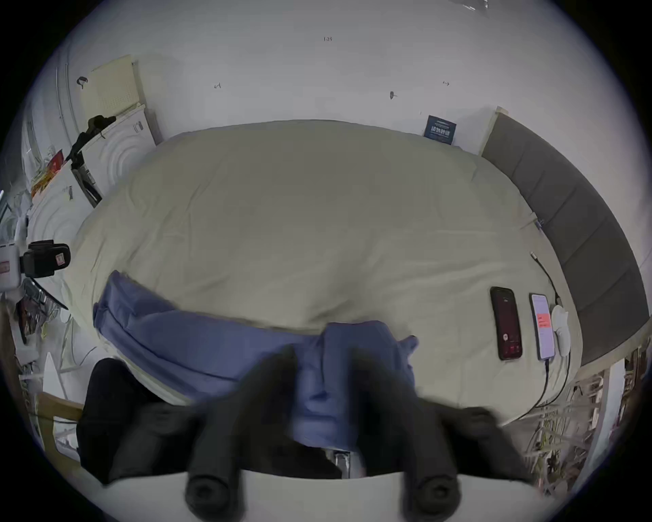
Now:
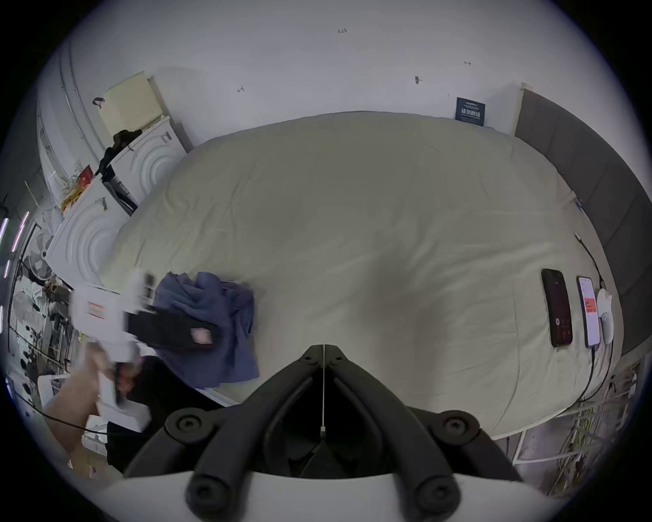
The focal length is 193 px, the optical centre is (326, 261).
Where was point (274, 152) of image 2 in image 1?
[239, 155]
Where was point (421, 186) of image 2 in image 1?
[376, 201]
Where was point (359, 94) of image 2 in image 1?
[333, 104]
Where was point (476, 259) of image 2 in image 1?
[422, 276]
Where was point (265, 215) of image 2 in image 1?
[221, 221]
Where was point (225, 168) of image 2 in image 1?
[190, 167]
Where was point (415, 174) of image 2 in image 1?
[371, 189]
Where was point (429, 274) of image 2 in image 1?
[372, 289]
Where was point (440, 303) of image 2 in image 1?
[382, 318]
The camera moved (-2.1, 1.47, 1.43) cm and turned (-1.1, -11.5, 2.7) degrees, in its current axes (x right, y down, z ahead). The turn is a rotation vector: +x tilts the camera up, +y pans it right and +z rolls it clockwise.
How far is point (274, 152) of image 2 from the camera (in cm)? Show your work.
In image 1: (239, 155)
Lens distortion: too large to triangulate
Estimated depth ≈ 58.7 cm
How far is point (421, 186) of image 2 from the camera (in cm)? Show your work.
In image 1: (376, 201)
Lens distortion: too large to triangulate
Estimated depth ≈ 36.8 cm
